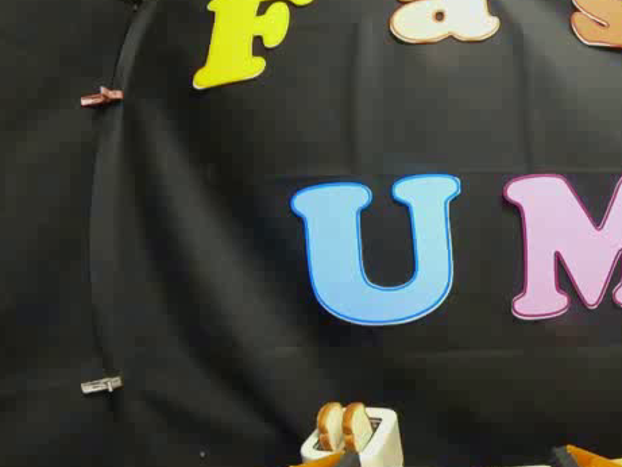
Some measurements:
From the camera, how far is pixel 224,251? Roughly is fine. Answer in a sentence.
The scene depth at pixel 224,251 is 889 millimeters.
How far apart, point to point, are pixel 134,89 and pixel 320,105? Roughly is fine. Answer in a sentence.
Measured in 3D, the distance from pixel 134,89 to pixel 320,105 is 531 millimeters.
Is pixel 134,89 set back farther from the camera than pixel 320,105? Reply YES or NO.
YES.
